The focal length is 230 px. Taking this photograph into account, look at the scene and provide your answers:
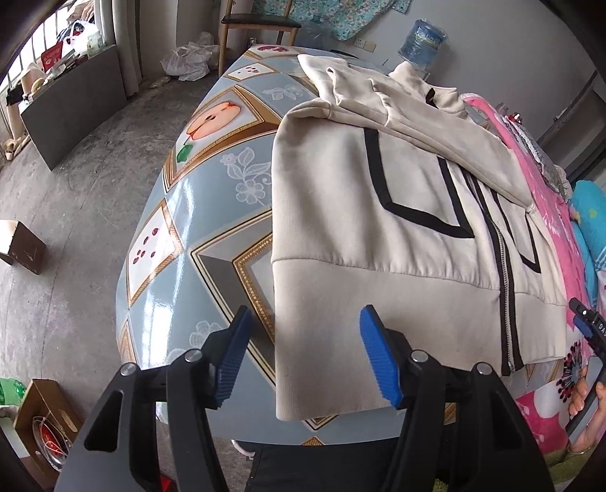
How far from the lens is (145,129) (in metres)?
0.725

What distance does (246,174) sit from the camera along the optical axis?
164 mm

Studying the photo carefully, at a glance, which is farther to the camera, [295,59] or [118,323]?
[295,59]

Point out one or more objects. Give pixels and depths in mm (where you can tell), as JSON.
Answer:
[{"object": "cream zip jacket", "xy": [378, 235], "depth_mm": 153}, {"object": "chair", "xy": [257, 27]}, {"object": "water bottle", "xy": [422, 41]}, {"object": "patterned table", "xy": [212, 197], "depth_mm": 151}]

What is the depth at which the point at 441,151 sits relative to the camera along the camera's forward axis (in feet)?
0.778

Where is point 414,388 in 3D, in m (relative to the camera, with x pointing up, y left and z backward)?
(-0.044, -0.037, -0.060)

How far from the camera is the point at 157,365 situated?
0.103m

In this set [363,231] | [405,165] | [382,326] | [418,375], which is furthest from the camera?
[405,165]

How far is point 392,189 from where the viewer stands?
18.5 cm

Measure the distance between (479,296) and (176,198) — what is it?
256 mm

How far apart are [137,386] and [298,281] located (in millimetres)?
93

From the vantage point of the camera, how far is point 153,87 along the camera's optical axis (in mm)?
852

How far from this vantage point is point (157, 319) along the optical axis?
116 millimetres

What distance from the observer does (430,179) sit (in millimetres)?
209

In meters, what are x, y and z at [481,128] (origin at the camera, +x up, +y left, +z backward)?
(0.269, -0.380, -0.329)

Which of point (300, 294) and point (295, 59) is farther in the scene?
point (295, 59)

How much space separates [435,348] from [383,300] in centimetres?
5.5

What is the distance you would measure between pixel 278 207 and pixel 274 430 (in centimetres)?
13.5
